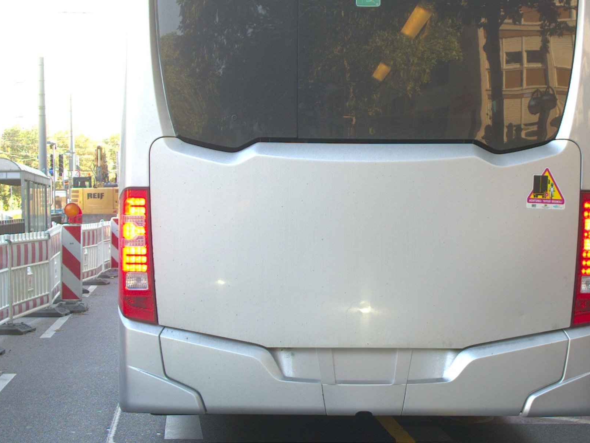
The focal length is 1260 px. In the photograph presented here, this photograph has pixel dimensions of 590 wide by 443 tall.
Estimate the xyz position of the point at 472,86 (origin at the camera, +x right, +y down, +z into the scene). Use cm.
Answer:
(89, -67, 630)

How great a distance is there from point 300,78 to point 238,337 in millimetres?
1320

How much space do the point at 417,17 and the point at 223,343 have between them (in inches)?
73.8

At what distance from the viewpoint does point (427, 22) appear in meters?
6.26

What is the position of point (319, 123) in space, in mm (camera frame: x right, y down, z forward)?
(124, -480, 6270)

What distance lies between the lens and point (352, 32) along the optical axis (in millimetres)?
6295

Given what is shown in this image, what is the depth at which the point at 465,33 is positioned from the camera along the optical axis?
6.26 meters

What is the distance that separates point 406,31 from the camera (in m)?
6.24

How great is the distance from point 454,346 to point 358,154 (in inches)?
41.9

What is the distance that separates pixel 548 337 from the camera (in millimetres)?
6286

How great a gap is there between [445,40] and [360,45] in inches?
16.6

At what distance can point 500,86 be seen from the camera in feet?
20.7

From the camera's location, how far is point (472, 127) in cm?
629

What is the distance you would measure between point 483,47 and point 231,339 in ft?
6.27

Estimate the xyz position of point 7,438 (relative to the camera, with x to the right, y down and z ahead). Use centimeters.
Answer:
(-181, 136, 797)

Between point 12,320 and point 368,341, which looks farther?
point 12,320

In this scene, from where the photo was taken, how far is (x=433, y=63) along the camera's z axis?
6.23 metres

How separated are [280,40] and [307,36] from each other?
154 millimetres

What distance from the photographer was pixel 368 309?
246 inches
